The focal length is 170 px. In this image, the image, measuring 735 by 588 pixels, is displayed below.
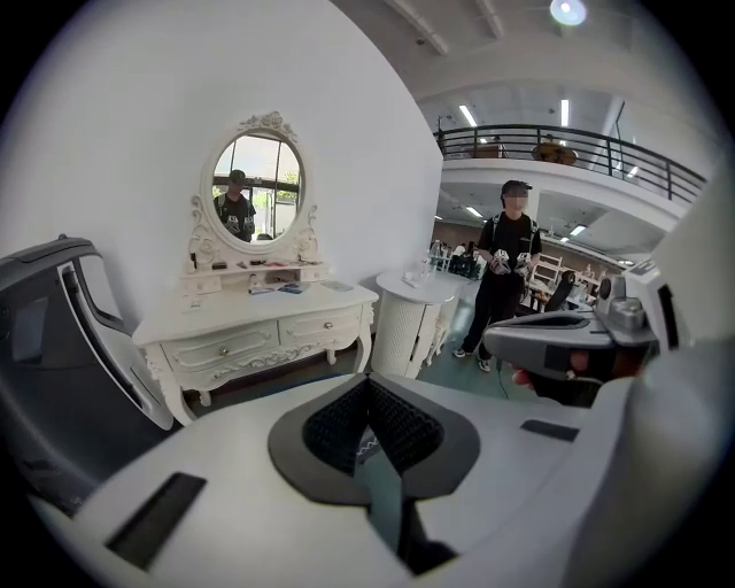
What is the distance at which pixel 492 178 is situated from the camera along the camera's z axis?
2580 mm

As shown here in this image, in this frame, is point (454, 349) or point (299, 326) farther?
point (454, 349)

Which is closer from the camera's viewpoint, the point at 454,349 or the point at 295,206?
the point at 295,206

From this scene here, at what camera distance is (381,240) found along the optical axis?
1.357 meters

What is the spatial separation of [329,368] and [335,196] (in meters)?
1.255

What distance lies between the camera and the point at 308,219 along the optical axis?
90.1 cm

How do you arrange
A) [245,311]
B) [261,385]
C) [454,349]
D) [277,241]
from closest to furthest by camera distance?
[245,311], [277,241], [261,385], [454,349]

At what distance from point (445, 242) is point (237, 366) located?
6330 mm

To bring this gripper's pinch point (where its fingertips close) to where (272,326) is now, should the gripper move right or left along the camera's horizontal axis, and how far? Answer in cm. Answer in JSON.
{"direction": "left", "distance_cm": 34.6}

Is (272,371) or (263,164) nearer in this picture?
(263,164)

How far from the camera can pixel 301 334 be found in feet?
2.169

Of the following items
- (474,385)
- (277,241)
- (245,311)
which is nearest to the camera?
(245,311)

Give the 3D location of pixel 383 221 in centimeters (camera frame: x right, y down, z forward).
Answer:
(13.0, -55.1, 129.6)

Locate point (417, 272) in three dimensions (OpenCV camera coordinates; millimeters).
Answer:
(429, -156, 1415)

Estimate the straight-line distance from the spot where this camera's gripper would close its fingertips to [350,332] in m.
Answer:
0.729

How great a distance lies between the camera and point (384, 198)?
1228mm

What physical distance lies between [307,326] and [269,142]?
2.985ft

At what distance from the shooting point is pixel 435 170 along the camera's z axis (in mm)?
1579

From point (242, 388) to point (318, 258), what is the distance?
1.036m

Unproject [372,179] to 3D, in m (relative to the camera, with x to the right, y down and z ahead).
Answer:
(0.044, -0.788, 1.097)

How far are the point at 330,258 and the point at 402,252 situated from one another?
786 mm

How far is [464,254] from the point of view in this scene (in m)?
5.428

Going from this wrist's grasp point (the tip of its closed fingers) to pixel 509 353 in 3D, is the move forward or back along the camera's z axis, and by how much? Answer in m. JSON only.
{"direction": "back", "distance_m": 0.018}

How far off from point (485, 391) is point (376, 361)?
99.8 cm

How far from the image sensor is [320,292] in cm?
79.8

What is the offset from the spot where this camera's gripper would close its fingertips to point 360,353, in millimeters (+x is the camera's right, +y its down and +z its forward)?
(-45, 309, 867)

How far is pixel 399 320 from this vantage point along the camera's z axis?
1067 mm
